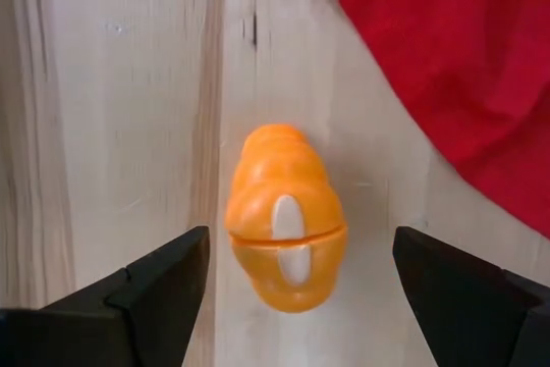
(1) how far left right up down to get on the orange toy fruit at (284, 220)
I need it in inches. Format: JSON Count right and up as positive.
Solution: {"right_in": -0.3, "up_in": 0.4}
